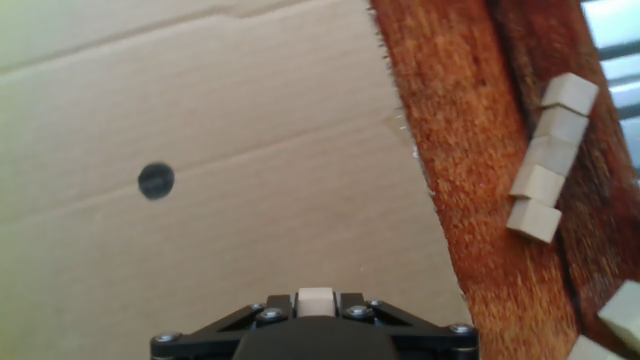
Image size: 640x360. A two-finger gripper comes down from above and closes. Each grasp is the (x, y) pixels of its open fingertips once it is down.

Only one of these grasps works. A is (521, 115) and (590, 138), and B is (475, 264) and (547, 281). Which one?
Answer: A

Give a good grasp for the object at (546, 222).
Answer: [[510, 147], [576, 169]]

